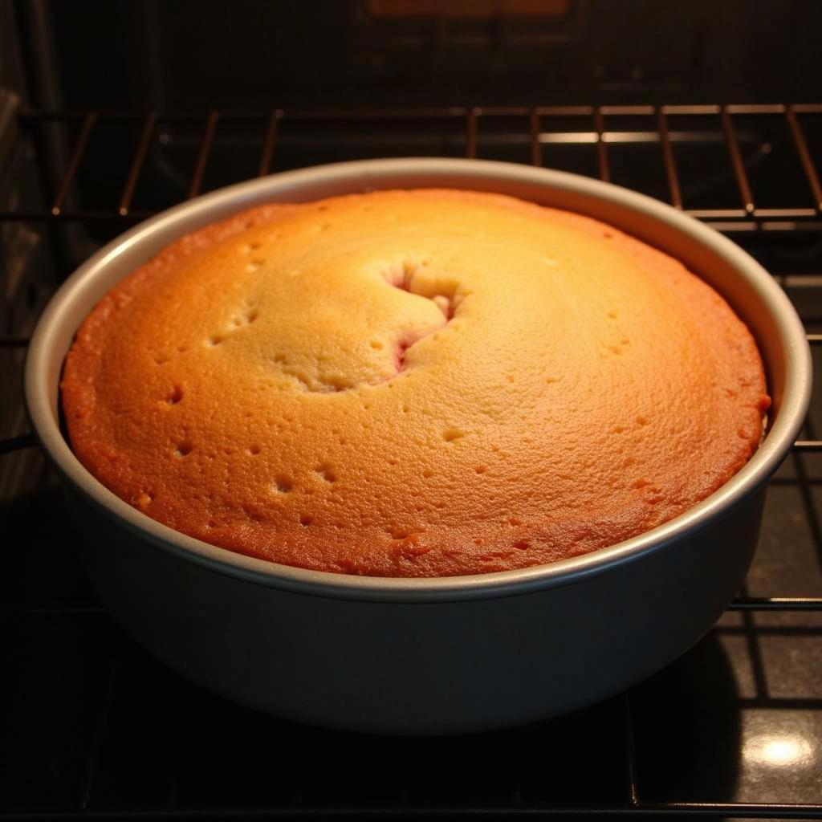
From the viewpoint of this photo, the cake at x=412, y=386 is 24 inches away.
Pixel x=356, y=84 and the round cake pan at x=429, y=619 are 13 inches apart.
Relative to the camera, the round cake pan at x=429, y=619 sits at a depth of 21 inches.
